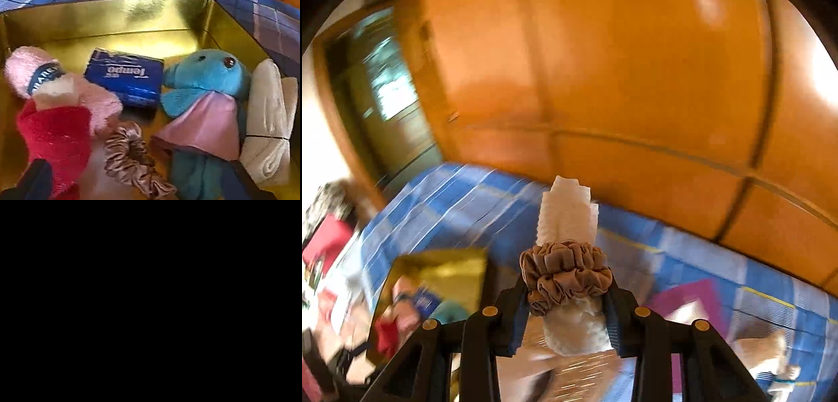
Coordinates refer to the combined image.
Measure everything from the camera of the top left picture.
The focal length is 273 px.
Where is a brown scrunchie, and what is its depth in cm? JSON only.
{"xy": [143, 174], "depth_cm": 16.9}
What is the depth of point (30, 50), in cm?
24.4
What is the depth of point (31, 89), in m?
0.222
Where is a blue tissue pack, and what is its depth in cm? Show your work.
Location: (123, 81)
Endpoints: (85, 71), (160, 85)
Span in pixels = sqrt((160 - 85)^2 + (85 - 71)^2) = 76 px
Physical span: about 7.0 cm
Distance from the camera = focal length * physical span / span in pixels = 273 * 7.0 / 76 = 25.1 cm
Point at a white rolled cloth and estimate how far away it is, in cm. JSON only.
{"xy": [269, 121], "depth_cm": 19.7}
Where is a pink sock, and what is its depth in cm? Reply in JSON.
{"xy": [89, 98], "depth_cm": 20.2}
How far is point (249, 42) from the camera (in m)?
0.279
